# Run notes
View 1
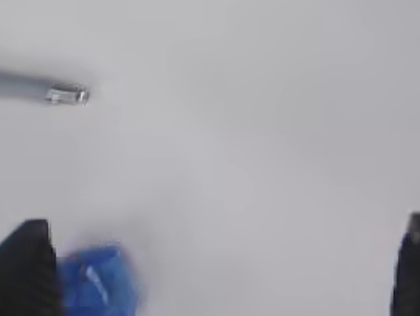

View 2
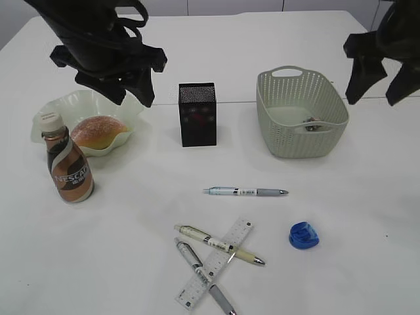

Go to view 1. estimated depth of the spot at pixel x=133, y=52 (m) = 0.327
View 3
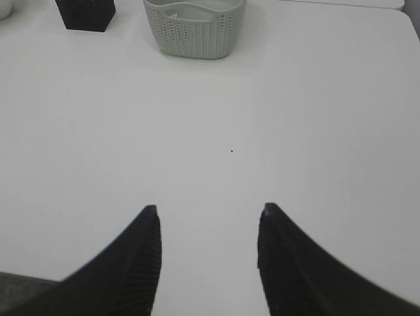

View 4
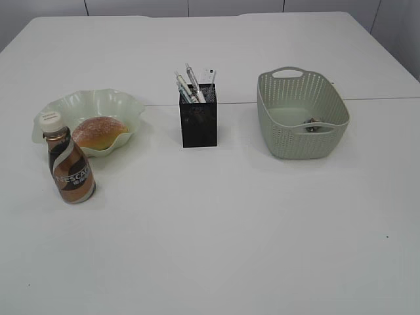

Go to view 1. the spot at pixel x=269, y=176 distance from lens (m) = 0.328
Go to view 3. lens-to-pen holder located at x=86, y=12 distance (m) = 0.551
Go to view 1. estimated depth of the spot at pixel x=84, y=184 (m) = 0.341
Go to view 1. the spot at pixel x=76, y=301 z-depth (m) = 0.333
